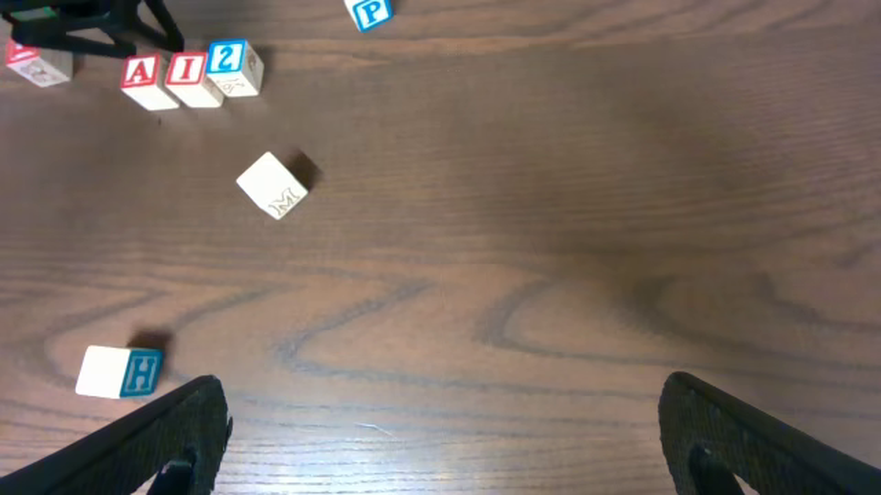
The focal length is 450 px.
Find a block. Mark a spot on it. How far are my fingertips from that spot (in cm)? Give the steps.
Where the fingertips would meet: at (435, 409), depth ~ 9.5 cm
Block: at (120, 370), depth ~ 28.1 cm
Forward = object depth - fingertip depth = 28.1 - 9.5 = 18.6 cm
Right of the fingertips ~ -20.1 cm
Down from the fingertips ~ 4.5 cm
Distance = sqrt(forward**2 + right**2 + down**2) = sqrt(18.6**2 + (-20.1)**2 + 4.5**2) = 27.8 cm
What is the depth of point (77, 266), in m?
0.338
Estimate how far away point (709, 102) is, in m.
0.317
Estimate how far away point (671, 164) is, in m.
0.307
